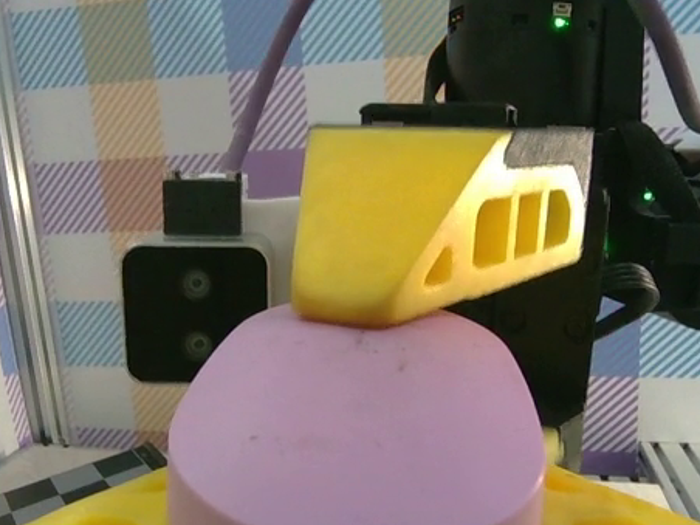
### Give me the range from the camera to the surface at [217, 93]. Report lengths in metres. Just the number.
0.689

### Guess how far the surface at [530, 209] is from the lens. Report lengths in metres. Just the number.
0.101

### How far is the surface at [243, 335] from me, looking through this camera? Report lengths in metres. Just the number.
0.078

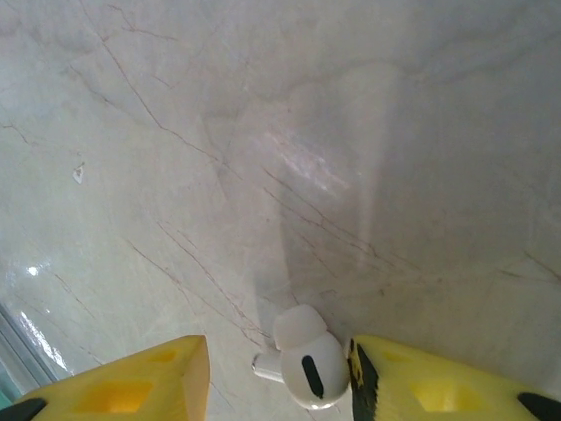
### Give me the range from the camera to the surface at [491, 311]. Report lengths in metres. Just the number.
0.071

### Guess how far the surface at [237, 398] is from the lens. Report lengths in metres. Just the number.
0.129

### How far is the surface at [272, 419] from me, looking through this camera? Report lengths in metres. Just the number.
0.121

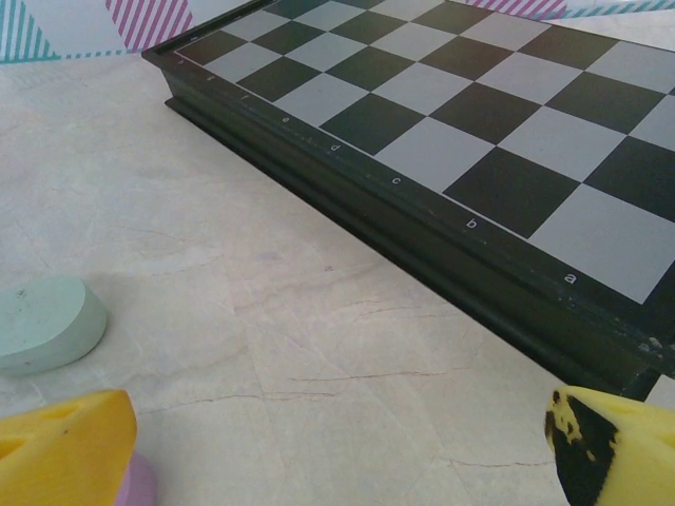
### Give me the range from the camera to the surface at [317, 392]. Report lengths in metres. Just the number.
0.170

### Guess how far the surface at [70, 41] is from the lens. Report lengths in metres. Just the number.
0.446

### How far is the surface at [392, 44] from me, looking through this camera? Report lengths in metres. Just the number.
0.264

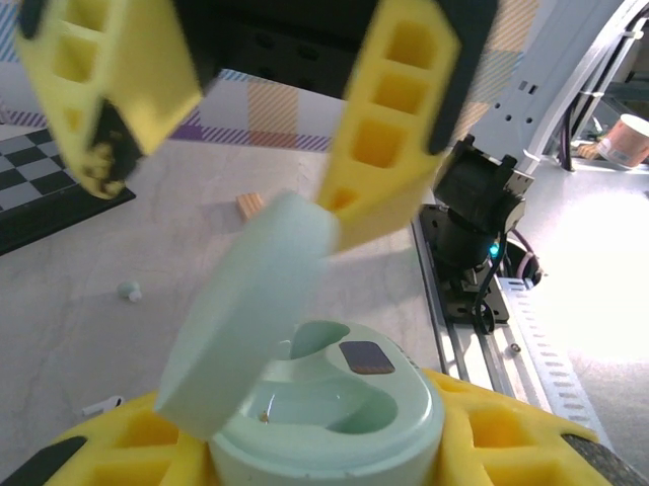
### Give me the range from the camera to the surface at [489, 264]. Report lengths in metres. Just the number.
0.481

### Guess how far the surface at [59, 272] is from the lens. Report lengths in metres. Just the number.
0.431

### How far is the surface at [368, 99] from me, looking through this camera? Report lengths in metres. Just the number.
0.086

